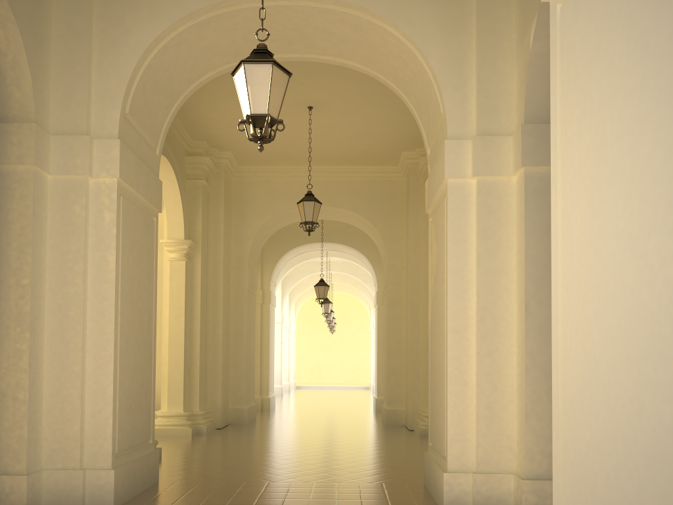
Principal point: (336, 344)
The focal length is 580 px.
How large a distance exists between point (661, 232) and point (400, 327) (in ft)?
41.6

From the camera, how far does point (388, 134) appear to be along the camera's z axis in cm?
1261

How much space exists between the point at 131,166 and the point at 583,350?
18.6 ft

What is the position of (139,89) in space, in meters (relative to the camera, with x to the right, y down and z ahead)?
(-2.26, -2.93, 6.60)

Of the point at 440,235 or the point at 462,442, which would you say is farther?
the point at 440,235

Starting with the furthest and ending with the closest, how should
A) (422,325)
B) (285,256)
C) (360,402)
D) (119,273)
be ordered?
(360,402)
(285,256)
(422,325)
(119,273)

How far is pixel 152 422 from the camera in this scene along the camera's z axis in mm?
7494

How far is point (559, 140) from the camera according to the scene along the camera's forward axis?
3015 millimetres

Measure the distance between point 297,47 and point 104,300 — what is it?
4.06 metres

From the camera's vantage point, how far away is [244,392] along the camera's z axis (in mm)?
14693

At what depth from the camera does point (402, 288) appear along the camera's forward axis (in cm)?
1473

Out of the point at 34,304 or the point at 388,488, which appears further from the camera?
the point at 388,488

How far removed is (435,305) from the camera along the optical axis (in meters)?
7.02

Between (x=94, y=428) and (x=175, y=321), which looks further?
(x=175, y=321)

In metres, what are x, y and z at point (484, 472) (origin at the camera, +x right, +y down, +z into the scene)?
(1.55, 1.34, 6.03)

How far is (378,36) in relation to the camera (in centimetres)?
673

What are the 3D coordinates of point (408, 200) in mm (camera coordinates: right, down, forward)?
(1767, -3522, 14133)

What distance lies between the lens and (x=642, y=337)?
2.15m

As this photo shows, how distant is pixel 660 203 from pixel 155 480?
6.86 metres

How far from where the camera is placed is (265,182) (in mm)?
14869

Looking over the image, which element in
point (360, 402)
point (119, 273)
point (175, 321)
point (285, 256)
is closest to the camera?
point (119, 273)

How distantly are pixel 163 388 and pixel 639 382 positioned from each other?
1192 centimetres

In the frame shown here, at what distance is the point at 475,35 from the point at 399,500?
5235 mm
